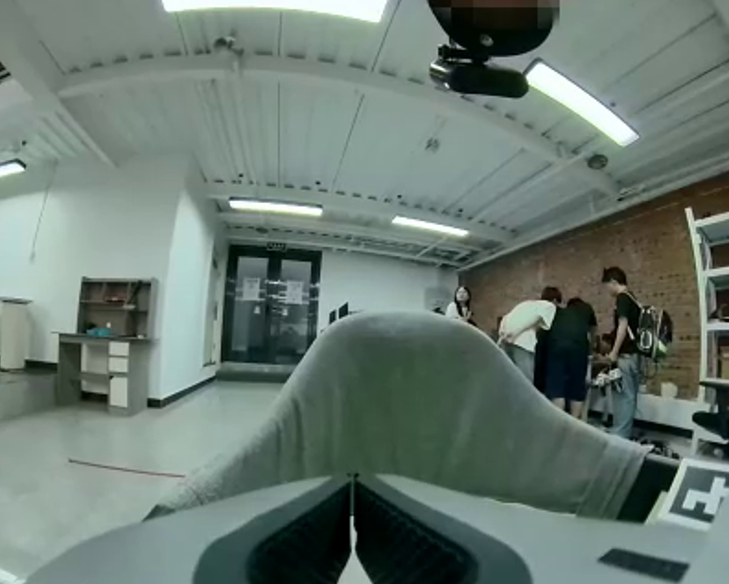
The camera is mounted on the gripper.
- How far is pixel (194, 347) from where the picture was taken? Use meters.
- 3.30 m.
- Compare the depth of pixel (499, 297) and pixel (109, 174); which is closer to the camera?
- Pixel (109, 174).
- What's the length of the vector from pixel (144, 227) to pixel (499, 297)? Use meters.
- 5.45 m.
